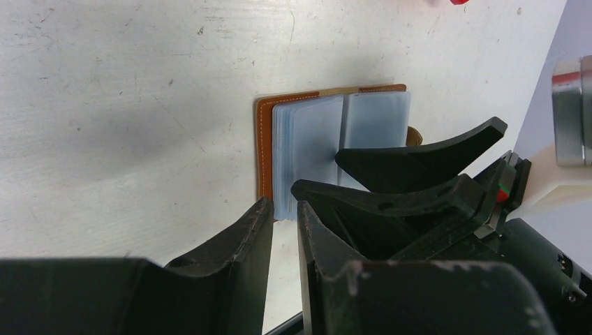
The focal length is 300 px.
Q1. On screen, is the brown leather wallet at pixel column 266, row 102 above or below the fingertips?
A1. above

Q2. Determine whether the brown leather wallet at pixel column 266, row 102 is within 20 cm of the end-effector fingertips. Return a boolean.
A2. true

